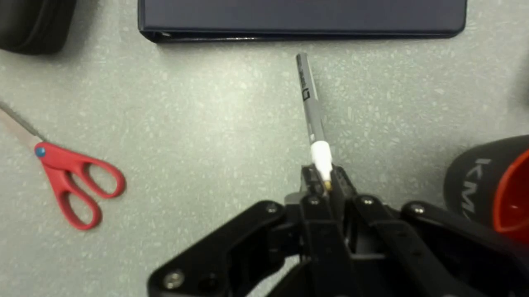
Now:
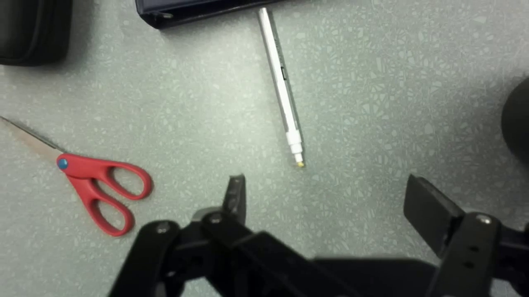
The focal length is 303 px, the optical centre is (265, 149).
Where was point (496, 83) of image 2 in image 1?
[444, 148]
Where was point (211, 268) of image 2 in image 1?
on the gripper
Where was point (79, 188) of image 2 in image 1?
[53, 178]
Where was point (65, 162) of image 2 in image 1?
[43, 151]
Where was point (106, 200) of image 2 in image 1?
[77, 194]
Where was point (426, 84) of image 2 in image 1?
[386, 138]
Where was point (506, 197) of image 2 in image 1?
hidden
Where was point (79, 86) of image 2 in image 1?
[69, 80]
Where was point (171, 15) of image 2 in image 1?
[169, 34]
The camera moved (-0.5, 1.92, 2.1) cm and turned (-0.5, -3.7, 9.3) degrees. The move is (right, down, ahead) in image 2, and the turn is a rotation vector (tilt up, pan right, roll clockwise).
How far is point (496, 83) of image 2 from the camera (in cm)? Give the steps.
Match in image 1: (444, 148)
Lens distortion: small
Corrected for the turn = (444, 148) rotated by (0.5, 3.7, -9.3) degrees = (469, 114)
Shift in y = 114 - 83 = 31 px
Pixels from centre = 114 - 149 = -35 px
Depth = (focal length × move down - pixels from centre × move ahead) / shift = (303 × 1.92 - (-35) × 2.1) / 31 = (581.76 - (-73.5)) / 31 = 655.26 / 31 = 21.1 cm
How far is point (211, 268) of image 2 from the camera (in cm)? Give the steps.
Match in image 1: it moves with the camera, so can't triangulate
Estimated depth ≈ 11.7 cm
